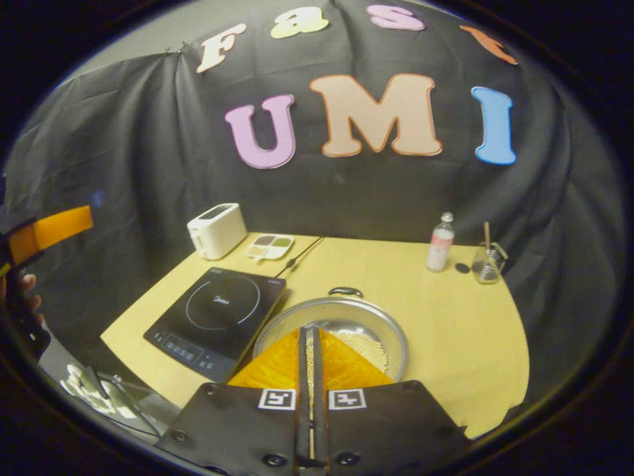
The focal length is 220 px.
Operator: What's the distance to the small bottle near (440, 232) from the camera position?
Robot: 0.508 metres from the camera.
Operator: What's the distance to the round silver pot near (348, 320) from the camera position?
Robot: 0.404 metres from the camera.
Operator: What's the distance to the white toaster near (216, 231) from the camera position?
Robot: 0.689 metres from the camera.
